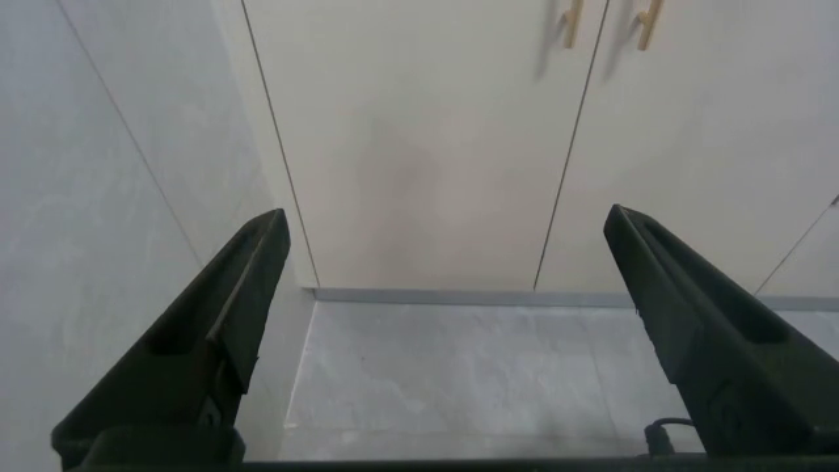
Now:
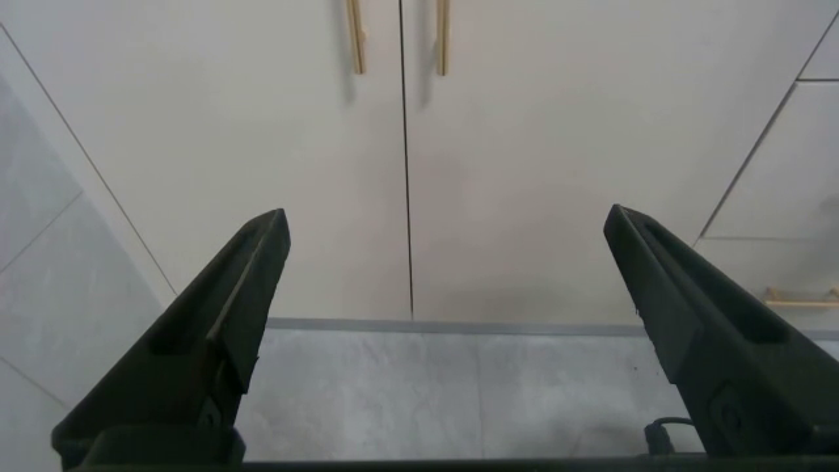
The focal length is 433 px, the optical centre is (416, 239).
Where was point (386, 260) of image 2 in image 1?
[528, 228]
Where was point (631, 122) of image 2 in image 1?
[790, 90]
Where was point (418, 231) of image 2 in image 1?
[567, 199]
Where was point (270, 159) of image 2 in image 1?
[450, 130]
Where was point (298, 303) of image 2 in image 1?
[429, 274]
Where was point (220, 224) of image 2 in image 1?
[380, 196]
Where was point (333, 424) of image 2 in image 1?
[462, 389]
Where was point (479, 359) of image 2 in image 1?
[586, 327]
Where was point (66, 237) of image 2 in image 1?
[250, 208]
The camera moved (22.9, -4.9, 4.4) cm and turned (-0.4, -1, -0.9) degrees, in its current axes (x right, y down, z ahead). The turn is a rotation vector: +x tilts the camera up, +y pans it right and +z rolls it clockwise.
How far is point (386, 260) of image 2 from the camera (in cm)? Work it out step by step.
Match in image 1: (528, 228)
Lens distortion: small
Corrected for the turn = (528, 228) rotated by (0.4, 1, 0.9) degrees = (536, 227)
Disparity in x = 536 - 386 = 150 px
Pixels from centre = 536 - 416 = 120 px
Depth = (focal length * move right - pixels from centre * move ahead) / disparity = (433 * 22.9 - 120 * 4.4) / 150 = (9915.7 - 528) / 150 = 9387.7 / 150 = 62.6 cm
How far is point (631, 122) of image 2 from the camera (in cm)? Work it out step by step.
Match in image 1: (790, 90)
Lens distortion: small
Corrected for the turn = (790, 90) rotated by (0.4, 1, 0.9) degrees = (807, 90)
Disparity in x = 807 - 631 = 176 px
Pixels from centre = 807 - 416 = 391 px
Depth = (focal length * move right - pixels from centre * move ahead) / disparity = (433 * 22.9 - 391 * 4.4) / 176 = (9915.7 - 1720.4) / 176 = 8195.3 / 176 = 46.6 cm
